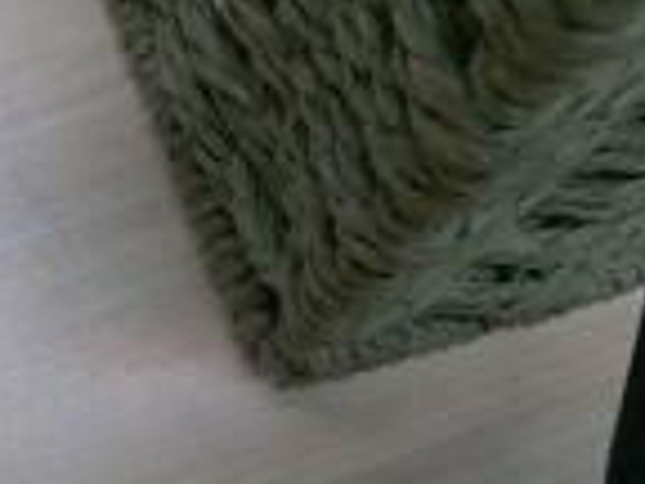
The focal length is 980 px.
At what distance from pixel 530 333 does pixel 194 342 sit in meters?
0.047

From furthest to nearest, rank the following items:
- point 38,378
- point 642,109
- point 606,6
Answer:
point 38,378
point 642,109
point 606,6

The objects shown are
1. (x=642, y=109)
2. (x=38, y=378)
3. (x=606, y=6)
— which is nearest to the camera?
(x=606, y=6)

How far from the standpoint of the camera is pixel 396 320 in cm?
12.0

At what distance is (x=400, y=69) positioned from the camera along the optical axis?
0.084m

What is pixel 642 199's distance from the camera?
102 millimetres

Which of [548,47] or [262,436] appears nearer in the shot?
[548,47]

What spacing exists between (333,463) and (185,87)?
5.3cm

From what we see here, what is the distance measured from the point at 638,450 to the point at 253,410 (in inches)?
1.88

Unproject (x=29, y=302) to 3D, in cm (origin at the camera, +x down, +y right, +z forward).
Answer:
(0.8, -3.9, 12.6)

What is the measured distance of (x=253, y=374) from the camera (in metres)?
0.131

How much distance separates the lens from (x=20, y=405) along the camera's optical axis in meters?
0.120

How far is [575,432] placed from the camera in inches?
5.58

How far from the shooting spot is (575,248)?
0.119 m

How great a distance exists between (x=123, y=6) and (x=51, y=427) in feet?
0.206

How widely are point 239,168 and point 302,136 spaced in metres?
0.016

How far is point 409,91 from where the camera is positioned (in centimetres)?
8.2

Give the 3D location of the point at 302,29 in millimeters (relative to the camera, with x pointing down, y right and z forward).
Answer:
(-22, -3, 103)

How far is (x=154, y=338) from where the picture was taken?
0.129 meters

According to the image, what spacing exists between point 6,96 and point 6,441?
52mm

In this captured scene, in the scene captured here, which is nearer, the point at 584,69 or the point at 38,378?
the point at 584,69

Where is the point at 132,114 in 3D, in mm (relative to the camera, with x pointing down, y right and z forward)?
(-19, -28, 142)
